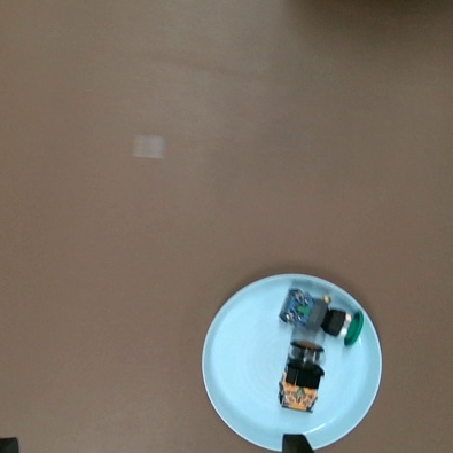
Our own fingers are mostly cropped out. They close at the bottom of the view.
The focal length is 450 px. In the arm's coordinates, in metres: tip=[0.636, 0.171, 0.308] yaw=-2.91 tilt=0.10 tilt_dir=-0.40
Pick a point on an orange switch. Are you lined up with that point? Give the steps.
Orange switch: pixel (304, 379)
Going straight down, the gripper lands at: (196, 326)
Offset right in the picture: about 0.107 m
Offset up in the picture: about -0.049 m
Picture right, in the arm's axes = (cos(yaw), sin(yaw)) = (cos(-2.91), sin(-2.91)) = (-0.973, -0.230)
Picture up, in the arm's axes = (-sin(yaw), cos(yaw)) = (0.230, -0.973)
Move = offset right * picture right + offset up * picture up = 0.107 * (-0.973, -0.230) + (-0.049) * (0.230, -0.973) = (-0.115, 0.023) m
Goal = tip + move = (0.636, 0.171) + (-0.115, 0.023) = (0.521, 0.194) m
Distance to move = sqrt((-0.115)^2 + 0.023^2) = 0.117 m
Lined up (within 0.02 m)? 0.117 >= 0.02, so no
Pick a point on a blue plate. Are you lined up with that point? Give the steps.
Blue plate: pixel (241, 368)
Going straight down, the gripper lands at: (196, 326)
Offset right in the picture: about 0.046 m
Offset up in the picture: about -0.045 m
Picture right, in the arm's axes = (cos(yaw), sin(yaw)) = (cos(-2.91), sin(-2.91)) = (-0.973, -0.230)
Picture up, in the arm's axes = (-sin(yaw), cos(yaw)) = (0.230, -0.973)
Move = offset right * picture right + offset up * picture up = 0.046 * (-0.973, -0.230) + (-0.045) * (0.230, -0.973) = (-0.055, 0.033) m
Goal = tip + move = (0.636, 0.171) + (-0.055, 0.033) = (0.581, 0.204) m
Distance to move = sqrt((-0.055)^2 + 0.033^2) = 0.064 m
Lined up (within 0.02 m)? 0.064 >= 0.02, so no
